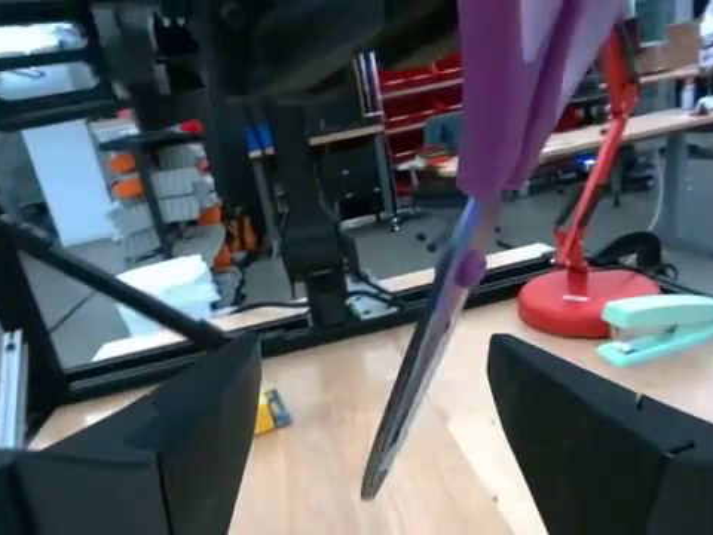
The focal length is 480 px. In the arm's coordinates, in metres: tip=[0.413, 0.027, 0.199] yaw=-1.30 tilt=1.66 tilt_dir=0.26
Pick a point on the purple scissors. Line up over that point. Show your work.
Purple scissors: at (531, 39)
Going straight down, the gripper lands: below the picture
Gap right in the picture ~ 0.038 m
Gap up in the picture ~ -0.010 m (as if seen from straight overhead; perspective puts the point's pixel above the landing spot)
Picture right, in the arm's axes = (cos(yaw), sin(yaw)) = (cos(-1.30), sin(-1.30)) = (0.267, -0.964)
Picture up, in the arm's axes = (-sin(yaw), cos(yaw)) = (0.964, 0.267)
Move = gap right * picture right + gap up * picture up = 0.038 * (0.267, -0.964) + (-0.010) * (0.964, 0.267) = (0.001, -0.039) m
Target = tip + move = (0.413, 0.027) + (0.001, -0.039) = (0.414, -0.012) m
Distance to move = sqrt(0.001**2 + (-0.039)**2) = 0.039 m
Lined up before moving (within 0.02 m)? 0.039 >= 0.02, so no
